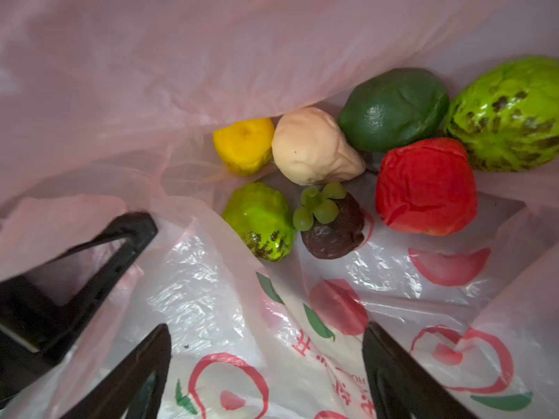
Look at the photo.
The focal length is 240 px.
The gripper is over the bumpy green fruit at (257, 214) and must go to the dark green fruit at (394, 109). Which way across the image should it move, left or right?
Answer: Right
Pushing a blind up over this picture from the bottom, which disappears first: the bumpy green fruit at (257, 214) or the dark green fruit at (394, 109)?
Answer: The bumpy green fruit
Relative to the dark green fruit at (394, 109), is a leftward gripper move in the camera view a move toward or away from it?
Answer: Away from
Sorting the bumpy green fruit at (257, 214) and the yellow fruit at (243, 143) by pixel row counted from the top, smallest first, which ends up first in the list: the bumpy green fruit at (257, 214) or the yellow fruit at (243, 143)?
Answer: The yellow fruit
